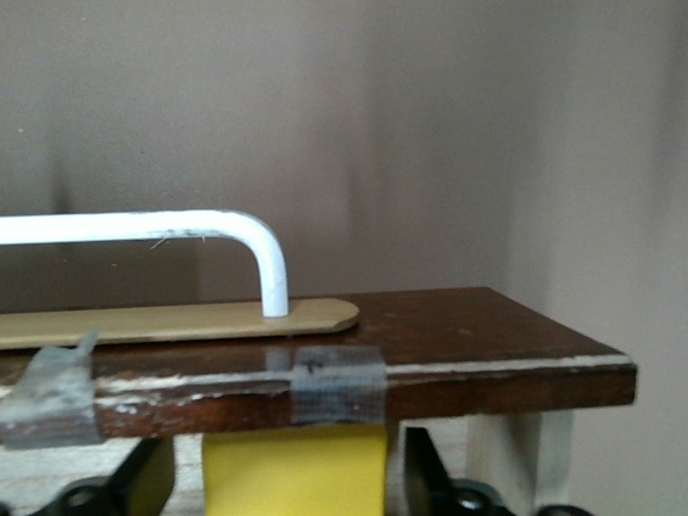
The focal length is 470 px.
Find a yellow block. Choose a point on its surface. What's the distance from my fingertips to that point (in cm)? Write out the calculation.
Where the fingertips would meet: at (293, 445), depth ≈ 16.4 cm
Yellow block: at (292, 494), depth ≈ 13.1 cm
Forward = object depth - fingertip depth = 13.1 - 16.4 = -3.3 cm
Right of the fingertips ≈ 0.2 cm
Down from the fingertips ≈ 0.2 cm
Distance = sqrt(forward^2 + right^2 + down^2) = sqrt((-3.3)^2 + 0.2^2 + 0.2^2) = 3.3 cm
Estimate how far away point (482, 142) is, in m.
0.281
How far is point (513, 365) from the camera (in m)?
0.108
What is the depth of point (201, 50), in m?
0.259
